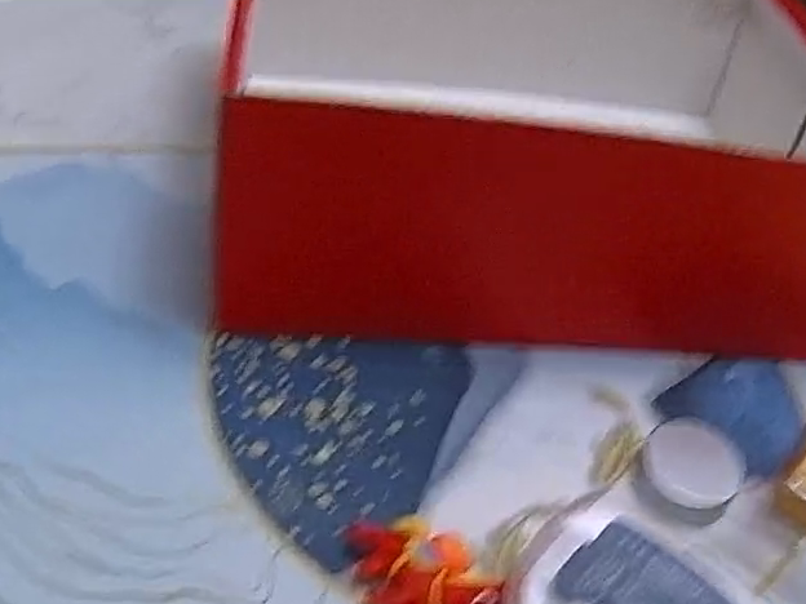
Sharing only one half of the picture, left or right, which half would mostly leave out the round white lid?
Answer: left
If a lidar swept both from the same distance, which of the red box located at <563, 199> or the round white lid would it hit with more beams?
Answer: the red box
Suppose a camera move to centre the round white lid is too small. Which side of centre will the round white lid still be on, right or left?
Answer: right
To hide the part of the red box located at <563, 199>, which half of the photo should you cover, the left or right?
Answer: right
Would the gripper need to open less wide for the red box located at <563, 199> than for the round white lid?
Answer: no
Is the red box located at <563, 199> closest to the right or left edge of the photo?
Answer: right
